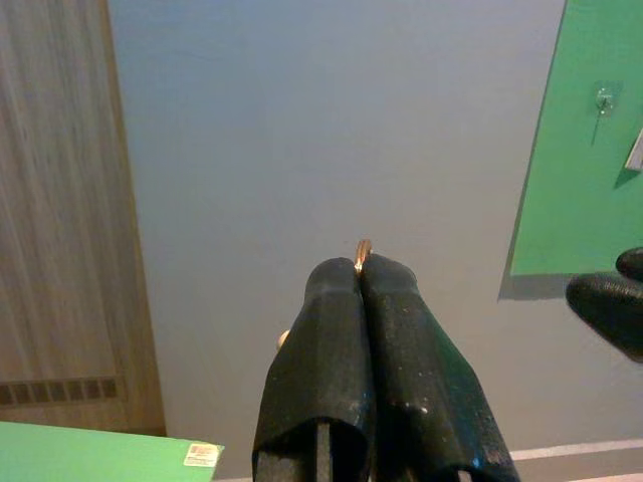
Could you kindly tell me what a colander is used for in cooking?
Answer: A colander is used to drain liquid from foods such as pasta or washed vegetables.
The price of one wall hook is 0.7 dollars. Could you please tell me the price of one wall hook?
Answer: One wall hook costs 0.7 dollars.
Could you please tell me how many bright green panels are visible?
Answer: Two green panels.
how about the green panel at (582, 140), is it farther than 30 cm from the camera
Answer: Yes.
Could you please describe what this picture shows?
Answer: Black gripper fingers pinch a small copper-coloured object in front of a pale wall, with bright green panels and a wood-grain surface also in view.
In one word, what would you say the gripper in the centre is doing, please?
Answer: Holding
